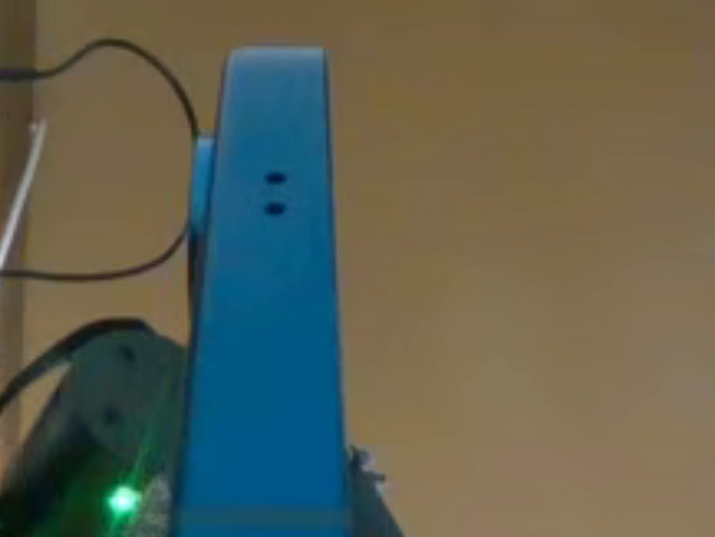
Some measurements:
The surface at column 670, row 396 is how far from the surface at column 255, row 495? Measure in inches. Format: JSON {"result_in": 40.3}
What's the spatial distance between the surface at column 604, row 350 and the surface at column 370, row 413? Measure in inches. Format: JSON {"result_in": 9.0}
How far back from the lens is the surface at column 317, row 146? Measure in inches. Format: JSON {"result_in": 4.5}
From the camera, how far is the surface at column 670, row 396? Measure in inches. Format: JSON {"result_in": 41.5}
